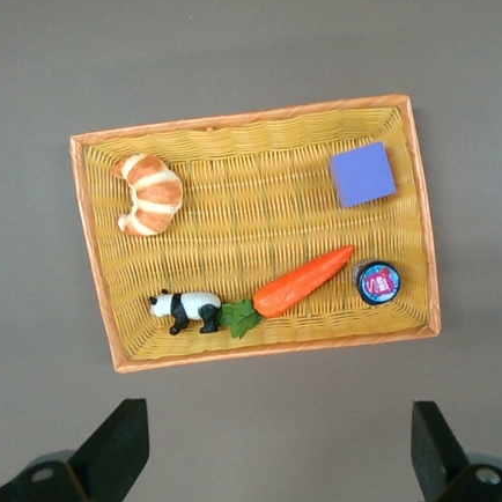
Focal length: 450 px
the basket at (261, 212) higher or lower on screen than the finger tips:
higher
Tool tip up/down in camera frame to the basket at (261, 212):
up
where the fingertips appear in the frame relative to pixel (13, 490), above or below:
above
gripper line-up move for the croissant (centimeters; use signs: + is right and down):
(-16.8, -11.1)
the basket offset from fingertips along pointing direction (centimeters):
41.9
